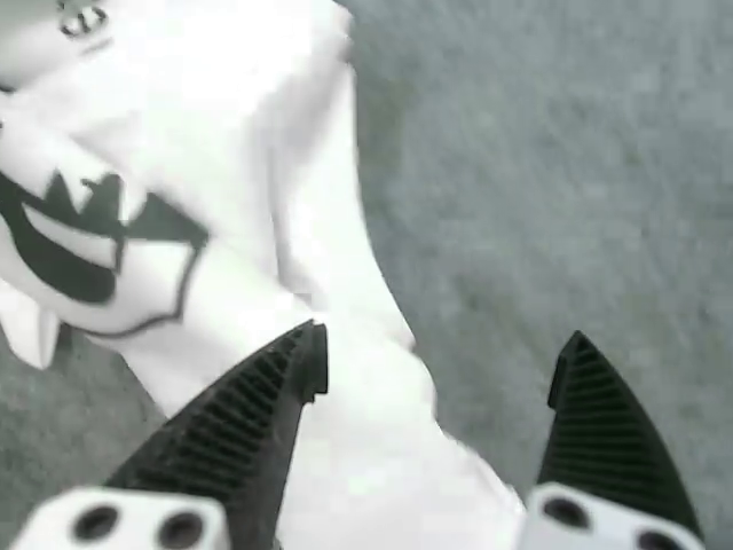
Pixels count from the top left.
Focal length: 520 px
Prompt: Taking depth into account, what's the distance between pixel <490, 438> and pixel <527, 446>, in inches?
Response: It comes to 0.6 in.

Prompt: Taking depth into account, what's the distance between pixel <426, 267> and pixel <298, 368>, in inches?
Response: It comes to 3.4 in.

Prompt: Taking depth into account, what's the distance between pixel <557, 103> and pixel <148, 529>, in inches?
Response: It comes to 6.7 in.

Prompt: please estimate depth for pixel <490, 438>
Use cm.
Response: It's about 20.5 cm away.

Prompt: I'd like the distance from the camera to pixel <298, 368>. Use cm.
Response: About 11.4 cm from the camera.

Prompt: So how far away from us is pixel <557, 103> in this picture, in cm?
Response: Somewhere near 17.8 cm.

